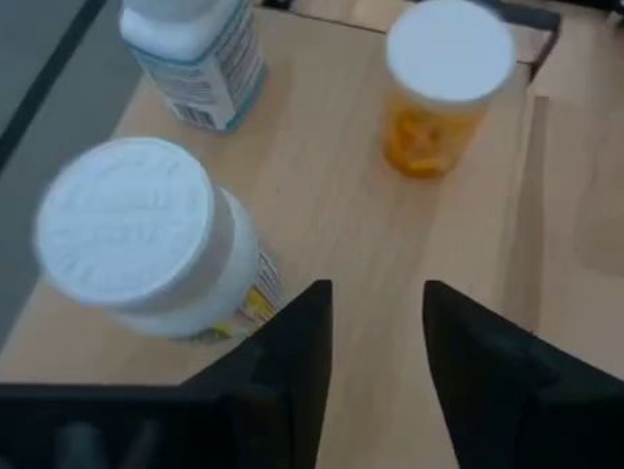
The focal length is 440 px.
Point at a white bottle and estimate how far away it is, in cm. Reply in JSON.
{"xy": [185, 14], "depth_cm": 15.8}
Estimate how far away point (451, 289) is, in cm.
9.9
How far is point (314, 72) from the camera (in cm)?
23.1
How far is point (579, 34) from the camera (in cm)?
42.1
